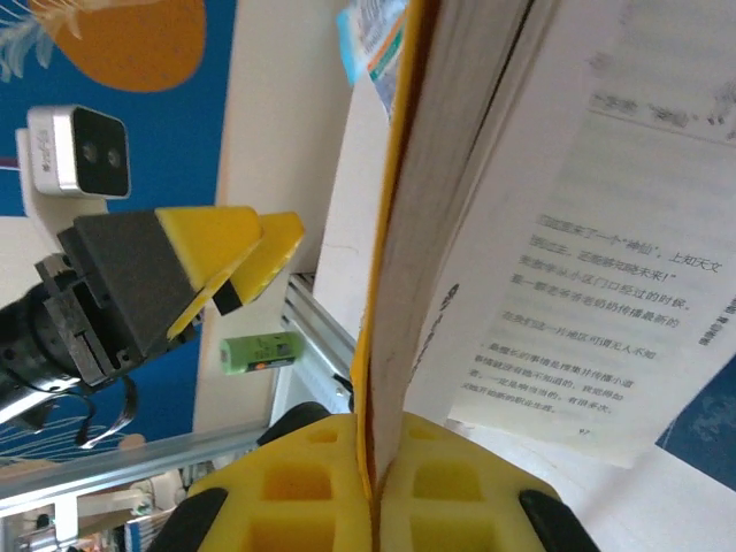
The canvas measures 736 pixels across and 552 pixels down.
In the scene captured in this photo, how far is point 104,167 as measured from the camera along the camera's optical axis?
0.23 metres

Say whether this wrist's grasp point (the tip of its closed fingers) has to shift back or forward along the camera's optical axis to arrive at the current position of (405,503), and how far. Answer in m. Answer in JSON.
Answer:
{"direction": "back", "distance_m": 0.033}

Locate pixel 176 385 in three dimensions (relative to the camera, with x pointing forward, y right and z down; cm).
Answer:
(66.4, -27.9, 16.2)

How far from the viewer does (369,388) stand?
61 millimetres

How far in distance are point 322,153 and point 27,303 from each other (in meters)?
0.45

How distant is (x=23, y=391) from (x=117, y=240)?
119 millimetres

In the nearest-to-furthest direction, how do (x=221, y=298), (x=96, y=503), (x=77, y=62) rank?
1. (x=221, y=298)
2. (x=77, y=62)
3. (x=96, y=503)

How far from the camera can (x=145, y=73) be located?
47.2 cm

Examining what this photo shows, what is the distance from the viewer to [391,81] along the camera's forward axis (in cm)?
46.5

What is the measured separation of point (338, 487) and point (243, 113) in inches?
21.57

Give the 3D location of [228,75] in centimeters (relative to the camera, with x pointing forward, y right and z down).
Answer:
(51.6, -15.8, -23.1)

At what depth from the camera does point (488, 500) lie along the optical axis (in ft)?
0.20

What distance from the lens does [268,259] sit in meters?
0.27

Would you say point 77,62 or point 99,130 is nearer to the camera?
point 99,130

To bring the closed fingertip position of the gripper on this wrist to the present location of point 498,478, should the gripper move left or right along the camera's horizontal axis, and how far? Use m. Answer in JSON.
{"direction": "right", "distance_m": 0.018}

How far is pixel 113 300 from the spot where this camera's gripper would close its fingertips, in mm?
132

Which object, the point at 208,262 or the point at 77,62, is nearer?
the point at 208,262

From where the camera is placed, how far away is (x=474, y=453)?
74 mm

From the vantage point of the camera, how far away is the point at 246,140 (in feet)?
1.84

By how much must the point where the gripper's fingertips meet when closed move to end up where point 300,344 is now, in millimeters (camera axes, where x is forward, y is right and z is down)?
(574, -97, 67)

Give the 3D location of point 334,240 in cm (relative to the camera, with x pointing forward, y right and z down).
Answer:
(58.6, -4.1, -4.5)

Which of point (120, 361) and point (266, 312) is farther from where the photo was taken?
point (266, 312)

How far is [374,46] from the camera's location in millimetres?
485

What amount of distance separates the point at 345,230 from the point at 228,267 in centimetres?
38.8

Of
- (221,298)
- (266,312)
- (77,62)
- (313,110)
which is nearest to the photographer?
(221,298)

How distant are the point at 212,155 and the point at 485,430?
0.43 m

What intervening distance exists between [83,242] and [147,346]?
0.158 ft
